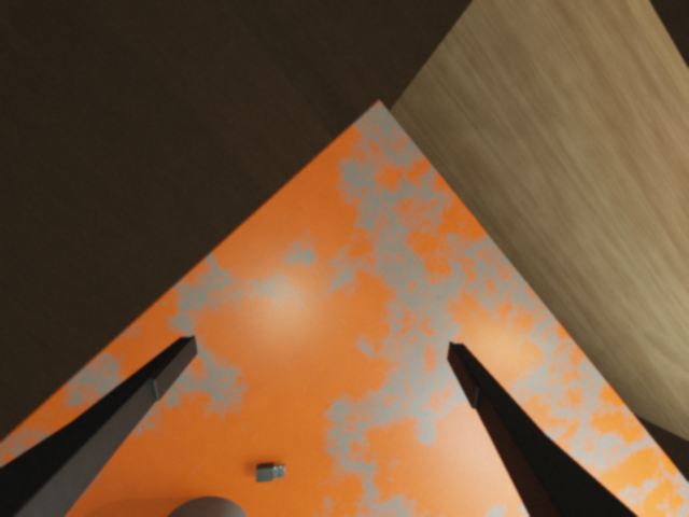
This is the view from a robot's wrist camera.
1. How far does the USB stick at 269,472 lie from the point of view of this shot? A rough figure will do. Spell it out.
thirty centimetres
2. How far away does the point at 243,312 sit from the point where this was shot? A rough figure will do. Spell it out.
twenty-nine centimetres
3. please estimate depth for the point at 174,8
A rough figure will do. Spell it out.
eighty-three centimetres
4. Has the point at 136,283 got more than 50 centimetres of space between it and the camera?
yes
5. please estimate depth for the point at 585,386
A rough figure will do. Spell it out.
thirty-eight centimetres
